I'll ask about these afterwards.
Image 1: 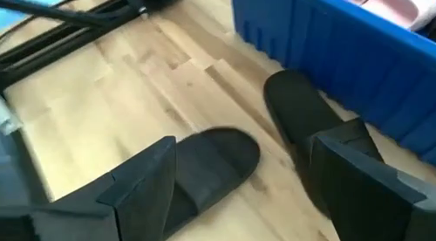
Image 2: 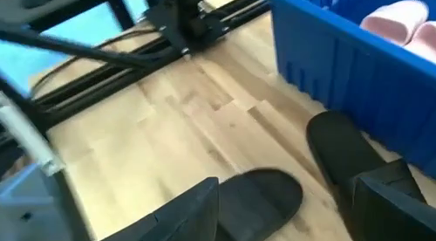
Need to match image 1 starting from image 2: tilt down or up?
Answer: down
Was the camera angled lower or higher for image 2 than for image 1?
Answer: higher
